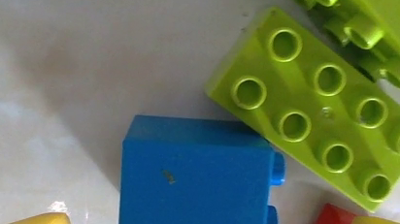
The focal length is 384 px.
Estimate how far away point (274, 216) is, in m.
0.11
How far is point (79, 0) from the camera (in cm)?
11.8
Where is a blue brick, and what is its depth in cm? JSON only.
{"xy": [194, 189], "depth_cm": 9.7}
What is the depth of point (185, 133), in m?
0.11
